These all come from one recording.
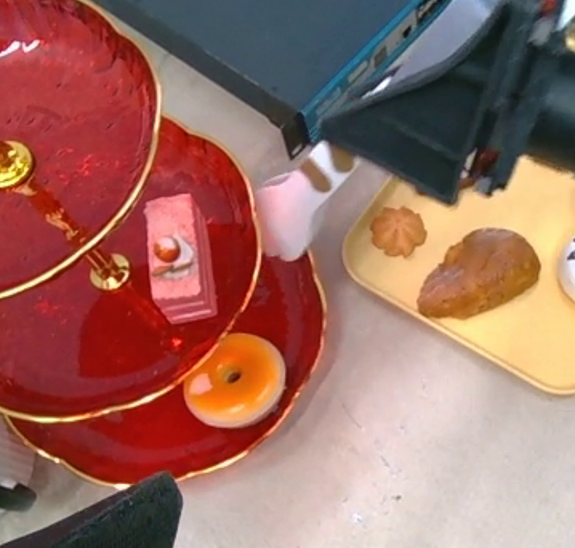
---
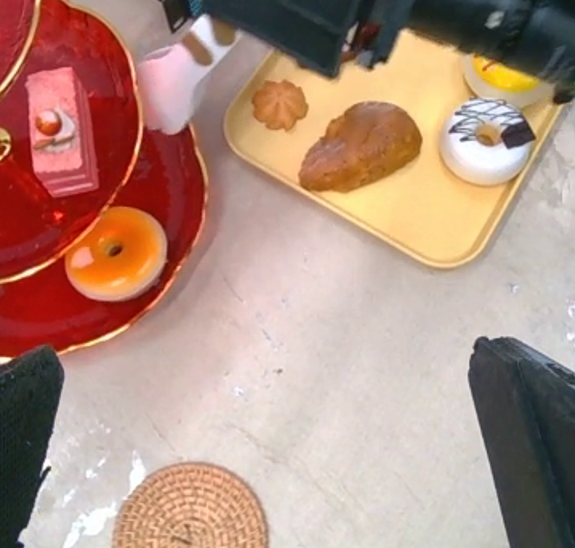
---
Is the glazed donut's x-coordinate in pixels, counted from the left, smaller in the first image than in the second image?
no
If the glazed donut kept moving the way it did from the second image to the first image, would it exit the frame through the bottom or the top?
the bottom
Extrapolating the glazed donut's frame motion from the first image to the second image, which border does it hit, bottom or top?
top
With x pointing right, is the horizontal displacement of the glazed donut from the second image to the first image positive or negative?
positive
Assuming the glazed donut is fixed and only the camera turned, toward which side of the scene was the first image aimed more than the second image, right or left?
left
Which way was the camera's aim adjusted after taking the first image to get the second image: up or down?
down
